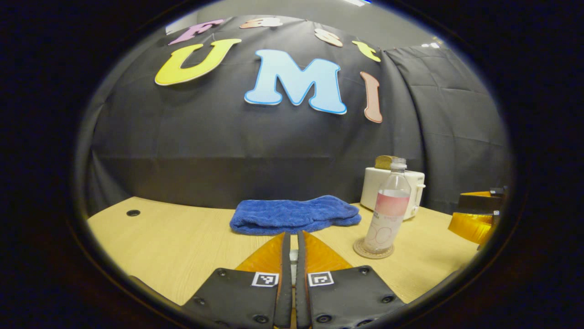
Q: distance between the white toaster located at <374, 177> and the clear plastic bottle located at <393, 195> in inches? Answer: roughly 12.1 in
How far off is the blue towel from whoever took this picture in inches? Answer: roughly 12.9 in
